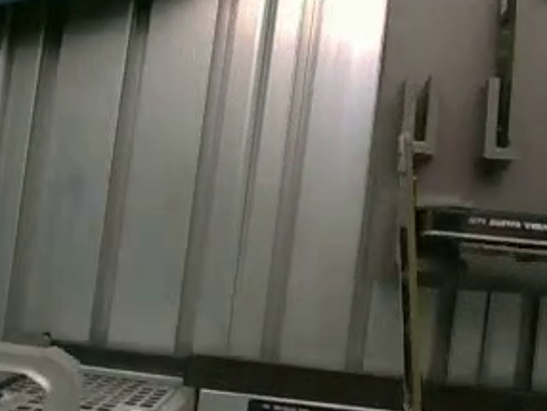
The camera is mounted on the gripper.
the spot at x=29, y=186 distance from viewpoint (cm)	36.4
the spot at x=8, y=322 range from camera (cm)	36.2
estimated depth of the spot at x=521, y=151 (cm)	33.5
the spot at x=203, y=392 camera range (cm)	34.0
the spot at x=54, y=251 depth from viewpoint (cm)	36.1
the spot at x=217, y=241 camera distance (cm)	35.4
